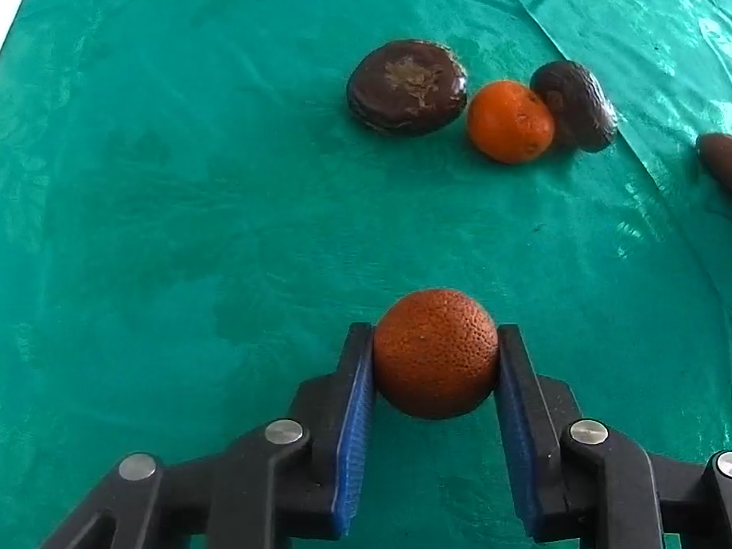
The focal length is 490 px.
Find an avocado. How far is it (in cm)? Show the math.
Position in the image: (577, 104)
Edges: (555, 60), (595, 152)
Span in pixels = √((595 − 555)² + (152 − 60)²) = 100 px
Real span ≈ 3.9 cm
Distance = focal length × real span ÷ span in pixels = 490 × 3.9 ÷ 100 = 19.1 cm
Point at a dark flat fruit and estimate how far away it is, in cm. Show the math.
Position in the image: (407, 87)
Edges: (347, 87), (466, 87)
Span in pixels = 466 − 347 = 119 px
Real span ≈ 4.4 cm
Distance = focal length × real span ÷ span in pixels = 490 × 4.4 ÷ 119 = 18.1 cm
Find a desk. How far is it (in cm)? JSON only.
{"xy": [198, 180], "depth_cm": 15.8}
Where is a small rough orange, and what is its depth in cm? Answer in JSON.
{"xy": [435, 352], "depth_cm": 10.3}
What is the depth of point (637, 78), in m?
0.25
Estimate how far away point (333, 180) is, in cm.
16.9
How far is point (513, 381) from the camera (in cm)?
9.4
